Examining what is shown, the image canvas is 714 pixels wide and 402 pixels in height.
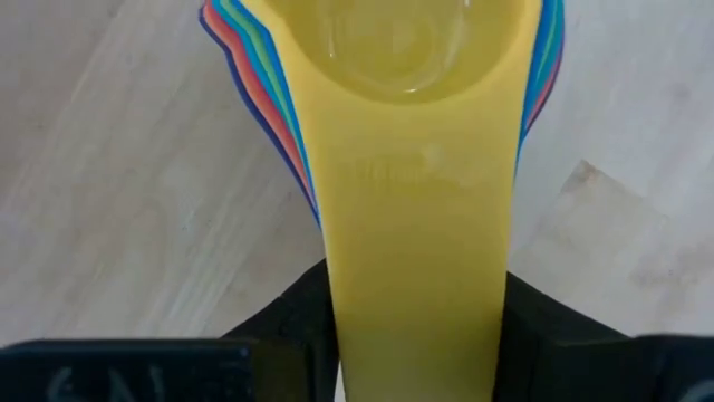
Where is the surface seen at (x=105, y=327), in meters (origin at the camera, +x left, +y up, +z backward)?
(0.103, -0.050, -0.146)

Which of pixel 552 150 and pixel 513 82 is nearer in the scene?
pixel 513 82

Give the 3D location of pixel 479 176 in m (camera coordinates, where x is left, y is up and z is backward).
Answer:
(-0.021, 0.005, -0.064)

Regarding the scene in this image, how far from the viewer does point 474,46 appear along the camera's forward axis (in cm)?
5.9

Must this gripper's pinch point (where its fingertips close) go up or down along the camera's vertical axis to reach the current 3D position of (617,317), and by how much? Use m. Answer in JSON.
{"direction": "down", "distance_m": 0.031}

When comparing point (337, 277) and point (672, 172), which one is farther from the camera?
point (672, 172)

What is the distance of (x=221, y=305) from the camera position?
5.82 inches

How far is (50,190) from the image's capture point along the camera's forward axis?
14.2 cm

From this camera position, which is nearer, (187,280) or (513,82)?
(513,82)

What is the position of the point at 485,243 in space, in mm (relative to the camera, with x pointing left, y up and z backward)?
(-24, -8, -68)

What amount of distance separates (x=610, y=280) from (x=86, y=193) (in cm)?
21.9

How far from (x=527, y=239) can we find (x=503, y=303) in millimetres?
90

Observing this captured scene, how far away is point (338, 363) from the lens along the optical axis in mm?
85

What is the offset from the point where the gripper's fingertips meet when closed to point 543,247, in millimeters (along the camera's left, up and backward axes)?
(-67, 0, -42)

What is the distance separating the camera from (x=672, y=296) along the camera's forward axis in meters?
0.155

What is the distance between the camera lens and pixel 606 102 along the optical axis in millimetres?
149

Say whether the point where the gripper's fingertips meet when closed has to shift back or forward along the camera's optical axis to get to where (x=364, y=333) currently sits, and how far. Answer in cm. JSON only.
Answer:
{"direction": "back", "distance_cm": 3.5}

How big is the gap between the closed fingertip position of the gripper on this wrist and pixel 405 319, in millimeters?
37

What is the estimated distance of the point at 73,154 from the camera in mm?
141

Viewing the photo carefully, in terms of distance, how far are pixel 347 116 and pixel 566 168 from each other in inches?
4.93

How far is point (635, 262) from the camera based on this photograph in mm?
153

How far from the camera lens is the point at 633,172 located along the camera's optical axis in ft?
0.495

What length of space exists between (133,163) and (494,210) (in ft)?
0.454

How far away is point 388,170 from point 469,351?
42 mm
